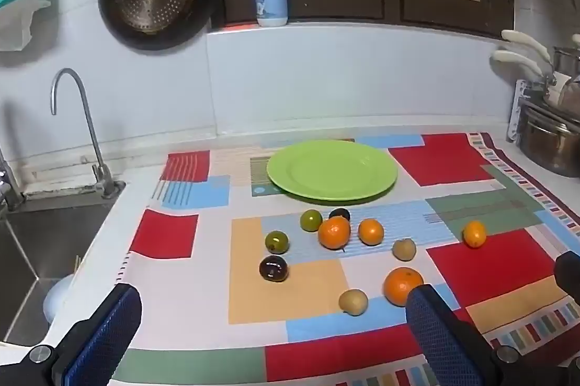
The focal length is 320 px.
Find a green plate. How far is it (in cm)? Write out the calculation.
Pixel: (313, 169)
Endpoints: (266, 170), (397, 170)
Span in the image = 397 − 266 = 131 px
True span ≈ 21.6 cm
Depth = focal length × true span ÷ span in the image = 320 × 21.6 ÷ 131 = 52.8 cm
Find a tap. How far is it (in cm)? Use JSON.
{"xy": [2, 188], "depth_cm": 50.8}
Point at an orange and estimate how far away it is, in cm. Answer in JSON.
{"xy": [400, 280], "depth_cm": 28.7}
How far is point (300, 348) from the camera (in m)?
0.265
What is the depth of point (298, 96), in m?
0.601
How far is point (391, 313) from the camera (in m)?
0.288
